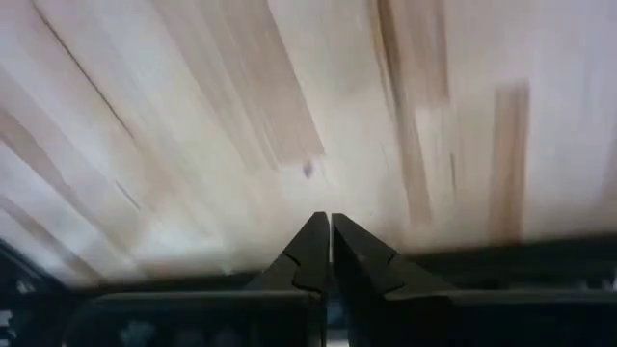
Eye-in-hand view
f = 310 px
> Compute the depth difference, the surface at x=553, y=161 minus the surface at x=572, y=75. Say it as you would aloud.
twenty-three millimetres
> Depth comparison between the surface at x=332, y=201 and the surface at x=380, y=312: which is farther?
the surface at x=332, y=201
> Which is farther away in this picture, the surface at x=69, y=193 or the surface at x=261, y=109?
the surface at x=69, y=193
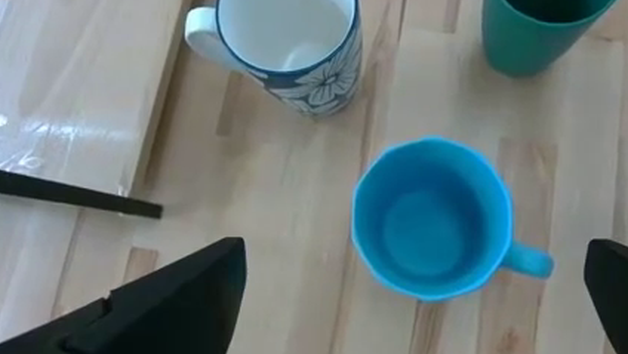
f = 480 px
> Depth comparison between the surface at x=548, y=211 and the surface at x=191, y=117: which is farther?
the surface at x=191, y=117
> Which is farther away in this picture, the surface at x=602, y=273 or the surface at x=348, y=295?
the surface at x=348, y=295
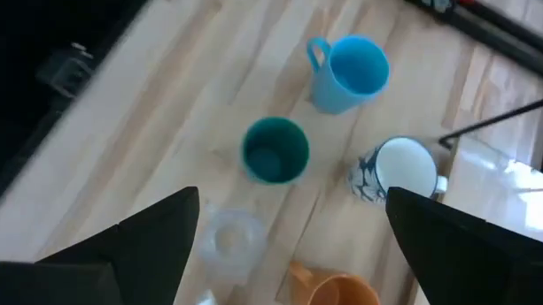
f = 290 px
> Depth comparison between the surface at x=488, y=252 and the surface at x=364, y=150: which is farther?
the surface at x=364, y=150
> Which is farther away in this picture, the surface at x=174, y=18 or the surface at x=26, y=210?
the surface at x=174, y=18
